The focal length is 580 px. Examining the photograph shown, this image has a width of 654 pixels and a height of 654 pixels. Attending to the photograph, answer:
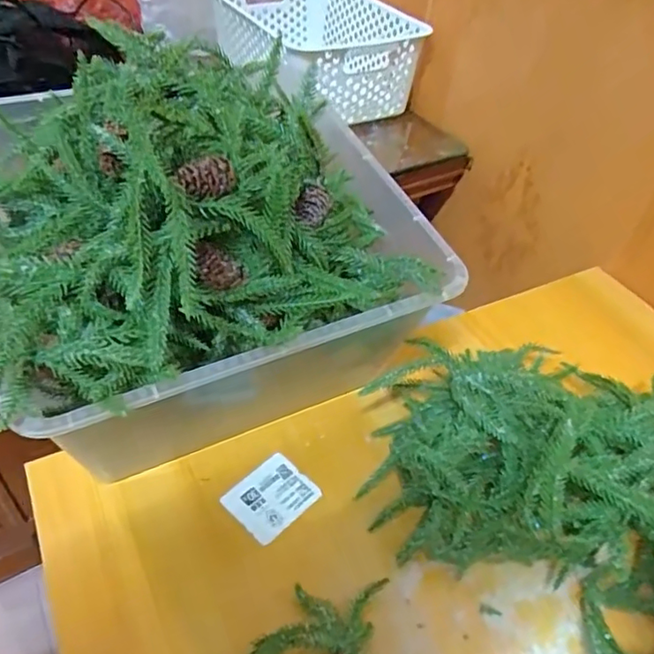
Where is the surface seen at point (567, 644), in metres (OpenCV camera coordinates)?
(0.150, 0.198, 0.362)

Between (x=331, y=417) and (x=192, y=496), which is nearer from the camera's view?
(x=192, y=496)

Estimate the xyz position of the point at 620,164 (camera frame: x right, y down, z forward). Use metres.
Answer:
(0.310, -0.171, 0.612)

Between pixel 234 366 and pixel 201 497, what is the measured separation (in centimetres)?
13.8

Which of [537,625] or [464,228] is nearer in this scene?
[537,625]

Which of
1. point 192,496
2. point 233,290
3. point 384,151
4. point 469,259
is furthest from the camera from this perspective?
point 469,259

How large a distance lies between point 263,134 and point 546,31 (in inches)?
18.29

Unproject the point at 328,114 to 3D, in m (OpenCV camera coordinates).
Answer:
(0.001, -0.170, 0.460)

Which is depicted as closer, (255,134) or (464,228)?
(255,134)

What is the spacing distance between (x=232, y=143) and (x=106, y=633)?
0.986 ft

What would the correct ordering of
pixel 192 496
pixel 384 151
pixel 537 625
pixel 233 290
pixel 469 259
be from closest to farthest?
pixel 233 290 < pixel 537 625 < pixel 192 496 < pixel 384 151 < pixel 469 259

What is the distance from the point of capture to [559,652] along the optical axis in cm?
35.9

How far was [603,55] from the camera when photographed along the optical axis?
24.01 inches

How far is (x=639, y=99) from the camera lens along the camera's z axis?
57.3 centimetres

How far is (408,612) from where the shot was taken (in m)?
0.369

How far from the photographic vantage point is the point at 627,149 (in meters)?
0.600

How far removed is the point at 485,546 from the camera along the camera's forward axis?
1.241ft

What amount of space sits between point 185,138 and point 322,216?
0.102 metres

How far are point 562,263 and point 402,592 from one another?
19.01 inches

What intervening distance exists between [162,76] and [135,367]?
17.5 centimetres

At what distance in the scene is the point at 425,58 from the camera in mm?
784

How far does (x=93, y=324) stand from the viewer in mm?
301

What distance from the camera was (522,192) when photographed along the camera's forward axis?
72.4 cm
